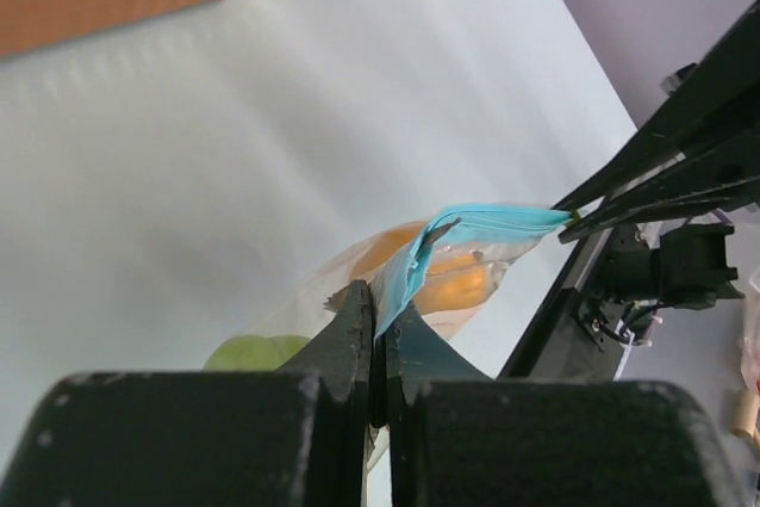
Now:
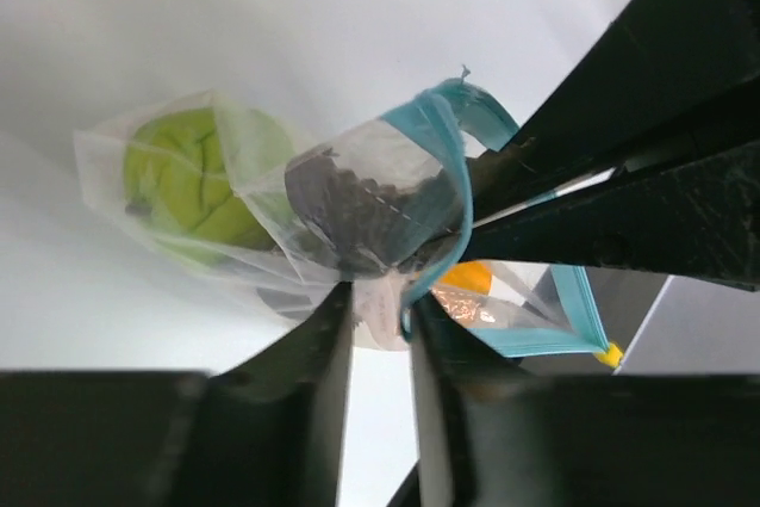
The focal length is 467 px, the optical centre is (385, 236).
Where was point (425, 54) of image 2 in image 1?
[394, 196]
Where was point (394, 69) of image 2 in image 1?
[372, 205]
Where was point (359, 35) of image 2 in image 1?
[347, 180]
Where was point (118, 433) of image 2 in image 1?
on the gripper
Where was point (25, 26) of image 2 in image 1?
[128, 156]
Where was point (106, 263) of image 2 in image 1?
[144, 325]
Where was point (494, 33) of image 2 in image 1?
[444, 187]
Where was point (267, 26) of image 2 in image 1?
[284, 169]
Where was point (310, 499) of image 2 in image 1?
on the gripper
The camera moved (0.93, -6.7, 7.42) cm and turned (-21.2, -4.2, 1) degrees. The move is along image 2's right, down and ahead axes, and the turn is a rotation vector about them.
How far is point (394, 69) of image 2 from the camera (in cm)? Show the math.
Same point in image 1: (372, 205)
Lens distortion: small
With the camera's turn undone = (372, 205) rotated by (21.2, 4.2, -1) degrees = (405, 18)
Disparity in y = 18 - 69 = -51 px
Pixels from centre = 18 - 236 = -218 px
Depth = (focal length * move down - pixels from centre * move ahead) / disparity = (467 * (-6.7) - (-218) * 7.42) / (-51) = (-3128.9 - (-1617.56)) / (-51) = -1511.34 / (-51) = 29.6 cm
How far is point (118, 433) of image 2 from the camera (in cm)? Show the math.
Same point in image 1: it moves with the camera, so can't triangulate
Estimated depth ~ 3.2 cm
